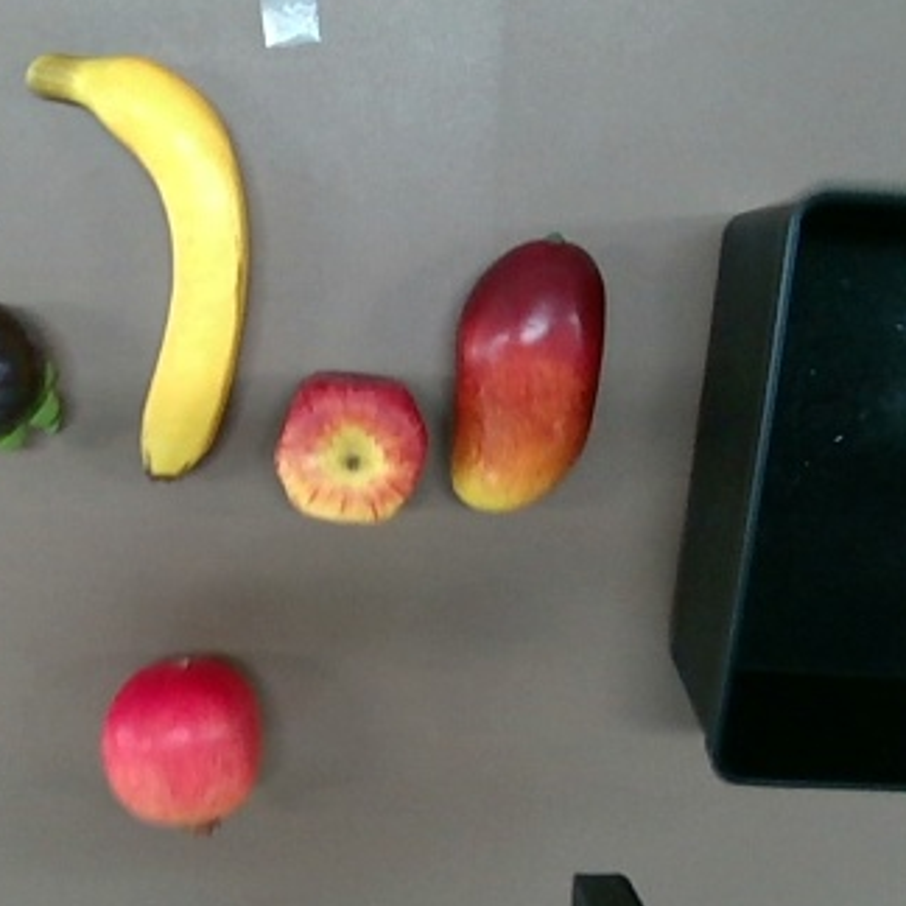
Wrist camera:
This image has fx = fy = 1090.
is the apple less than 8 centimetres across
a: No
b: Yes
b
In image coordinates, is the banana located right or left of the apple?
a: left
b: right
a
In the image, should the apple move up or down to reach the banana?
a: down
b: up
b
